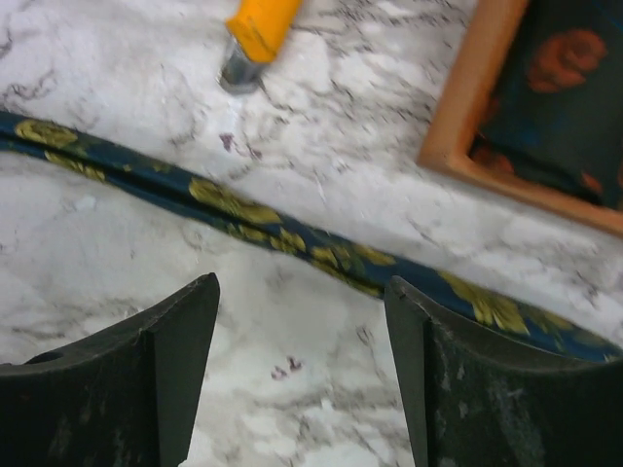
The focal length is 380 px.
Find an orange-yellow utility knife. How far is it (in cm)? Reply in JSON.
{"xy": [258, 28], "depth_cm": 17.8}
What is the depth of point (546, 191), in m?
0.162
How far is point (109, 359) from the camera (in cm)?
7.4
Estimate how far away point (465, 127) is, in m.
0.159
